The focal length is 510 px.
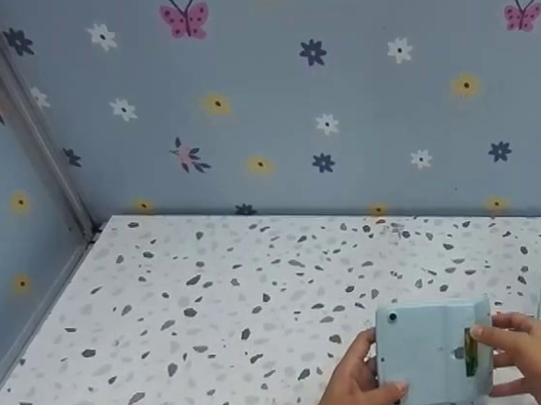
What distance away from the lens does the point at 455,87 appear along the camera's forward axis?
75.6cm

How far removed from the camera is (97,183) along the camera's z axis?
39.68 inches

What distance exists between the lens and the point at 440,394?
51.8 centimetres

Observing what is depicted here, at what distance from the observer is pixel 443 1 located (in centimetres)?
69.9

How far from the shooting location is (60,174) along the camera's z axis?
0.976 metres

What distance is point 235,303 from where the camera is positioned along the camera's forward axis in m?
0.804

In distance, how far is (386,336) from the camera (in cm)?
52.3

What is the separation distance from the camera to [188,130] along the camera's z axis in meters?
0.911

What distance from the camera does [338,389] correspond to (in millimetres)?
503

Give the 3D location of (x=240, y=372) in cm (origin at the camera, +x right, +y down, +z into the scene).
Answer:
(-4.0, 22.7, 70.0)

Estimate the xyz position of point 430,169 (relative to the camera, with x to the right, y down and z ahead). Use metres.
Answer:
(0.265, -0.060, 0.843)

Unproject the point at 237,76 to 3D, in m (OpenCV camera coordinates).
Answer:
(-0.042, -0.185, 0.832)
